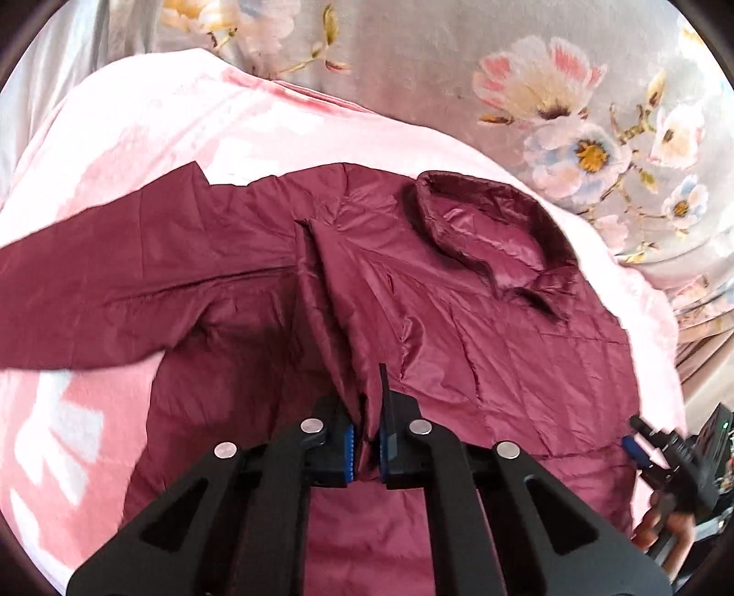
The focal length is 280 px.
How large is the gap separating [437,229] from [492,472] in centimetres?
22.9

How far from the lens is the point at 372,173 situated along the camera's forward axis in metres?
0.29

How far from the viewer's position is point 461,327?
0.23 m

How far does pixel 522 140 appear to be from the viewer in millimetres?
367

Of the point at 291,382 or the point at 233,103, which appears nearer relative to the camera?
the point at 291,382

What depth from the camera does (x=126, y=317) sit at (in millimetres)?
143

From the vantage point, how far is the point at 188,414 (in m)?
0.13

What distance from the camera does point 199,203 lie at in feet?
0.64

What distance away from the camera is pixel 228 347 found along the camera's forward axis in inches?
6.30

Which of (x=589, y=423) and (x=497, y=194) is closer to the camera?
(x=589, y=423)

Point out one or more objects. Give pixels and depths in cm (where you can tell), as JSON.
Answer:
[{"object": "floral sheet", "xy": [574, 115], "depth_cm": 27.9}, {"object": "pink blanket", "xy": [138, 138]}, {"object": "jacket", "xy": [459, 330], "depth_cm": 22.1}]

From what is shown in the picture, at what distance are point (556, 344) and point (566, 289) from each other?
0.225 ft

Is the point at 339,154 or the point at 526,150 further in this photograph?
the point at 526,150

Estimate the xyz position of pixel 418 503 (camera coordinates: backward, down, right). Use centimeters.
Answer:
(-13.4, 12.2, 3.1)

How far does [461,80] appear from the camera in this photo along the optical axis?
30.0 cm

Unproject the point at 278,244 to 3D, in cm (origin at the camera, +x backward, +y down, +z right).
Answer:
(-21.3, -4.2, -7.0)

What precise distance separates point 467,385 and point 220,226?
0.23 m

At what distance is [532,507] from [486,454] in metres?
0.03
